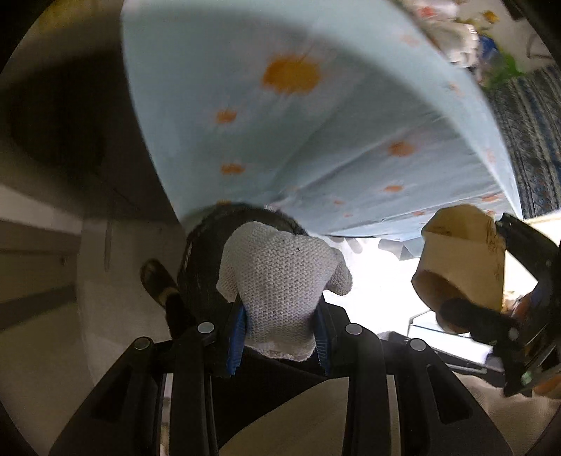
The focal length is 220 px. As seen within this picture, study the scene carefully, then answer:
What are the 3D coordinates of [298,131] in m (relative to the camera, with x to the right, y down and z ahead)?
(0.012, -0.069, 0.133)

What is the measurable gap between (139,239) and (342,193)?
80.5cm

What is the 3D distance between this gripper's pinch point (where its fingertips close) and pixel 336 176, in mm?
142

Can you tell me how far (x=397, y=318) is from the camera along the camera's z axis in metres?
1.252

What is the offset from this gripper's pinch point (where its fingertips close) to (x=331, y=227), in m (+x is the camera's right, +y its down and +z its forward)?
(0.116, -0.051, 0.369)

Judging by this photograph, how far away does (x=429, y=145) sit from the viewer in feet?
0.404

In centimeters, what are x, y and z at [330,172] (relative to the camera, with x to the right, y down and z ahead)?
(4.9, -6.2, 20.9)

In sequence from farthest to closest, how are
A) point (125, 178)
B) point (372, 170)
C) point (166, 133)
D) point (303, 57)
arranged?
point (125, 178) > point (372, 170) > point (166, 133) > point (303, 57)

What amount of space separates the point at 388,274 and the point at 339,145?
4.224ft

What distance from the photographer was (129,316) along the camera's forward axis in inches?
27.30

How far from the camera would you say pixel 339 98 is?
3.77 inches

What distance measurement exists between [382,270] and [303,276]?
1282 mm

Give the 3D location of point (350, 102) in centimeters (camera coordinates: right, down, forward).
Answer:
(3.7, -7.1, 9.7)

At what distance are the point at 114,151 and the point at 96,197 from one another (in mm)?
208

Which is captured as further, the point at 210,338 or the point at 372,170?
the point at 372,170

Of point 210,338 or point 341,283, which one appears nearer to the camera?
point 210,338

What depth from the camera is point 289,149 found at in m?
0.163

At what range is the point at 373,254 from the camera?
46.59 inches

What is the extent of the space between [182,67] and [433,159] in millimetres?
188

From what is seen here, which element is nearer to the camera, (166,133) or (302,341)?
(302,341)

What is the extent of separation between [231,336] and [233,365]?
0.038 ft

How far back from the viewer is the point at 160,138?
12.4cm

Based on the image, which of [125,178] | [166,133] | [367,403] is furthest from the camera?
[125,178]

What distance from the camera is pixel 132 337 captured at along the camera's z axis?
0.687 m

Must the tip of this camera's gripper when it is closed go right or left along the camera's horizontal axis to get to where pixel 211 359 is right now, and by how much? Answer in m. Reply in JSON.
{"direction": "left", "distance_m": 0.025}

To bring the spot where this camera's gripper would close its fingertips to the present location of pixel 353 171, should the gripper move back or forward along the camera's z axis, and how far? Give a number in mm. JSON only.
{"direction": "forward", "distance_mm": 67}

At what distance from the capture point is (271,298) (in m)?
0.090
